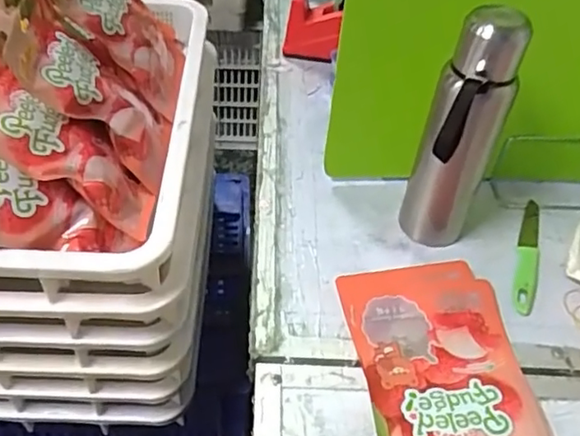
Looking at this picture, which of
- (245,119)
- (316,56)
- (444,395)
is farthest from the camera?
(245,119)

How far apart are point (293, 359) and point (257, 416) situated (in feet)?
0.234

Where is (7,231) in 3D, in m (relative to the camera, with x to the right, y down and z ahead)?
(-0.250, 0.012, 0.516)

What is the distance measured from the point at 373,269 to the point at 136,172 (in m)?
0.287

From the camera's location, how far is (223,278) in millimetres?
961

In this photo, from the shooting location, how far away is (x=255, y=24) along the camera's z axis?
148.3 centimetres

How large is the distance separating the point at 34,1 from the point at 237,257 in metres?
0.535

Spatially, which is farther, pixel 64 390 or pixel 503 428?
pixel 64 390

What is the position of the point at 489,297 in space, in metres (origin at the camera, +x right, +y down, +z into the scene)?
(0.217, 0.087, 0.676)

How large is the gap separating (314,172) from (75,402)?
42.2 cm

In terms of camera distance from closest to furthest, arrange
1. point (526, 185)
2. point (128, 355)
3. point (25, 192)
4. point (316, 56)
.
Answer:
1. point (25, 192)
2. point (128, 355)
3. point (526, 185)
4. point (316, 56)

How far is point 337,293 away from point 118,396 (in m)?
0.285

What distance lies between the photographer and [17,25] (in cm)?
56.5

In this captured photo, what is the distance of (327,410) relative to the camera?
23.09 inches

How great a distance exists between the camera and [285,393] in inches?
23.40

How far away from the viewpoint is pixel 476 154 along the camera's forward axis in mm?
664

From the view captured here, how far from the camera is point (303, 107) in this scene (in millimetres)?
913

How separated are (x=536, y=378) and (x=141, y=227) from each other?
1.383 feet

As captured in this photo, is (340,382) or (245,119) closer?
(340,382)

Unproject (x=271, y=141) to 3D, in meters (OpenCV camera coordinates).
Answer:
(-0.027, -0.109, 0.855)

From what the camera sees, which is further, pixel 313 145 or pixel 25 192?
pixel 313 145

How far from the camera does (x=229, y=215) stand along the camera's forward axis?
3.491 ft

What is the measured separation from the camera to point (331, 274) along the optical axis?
693 millimetres
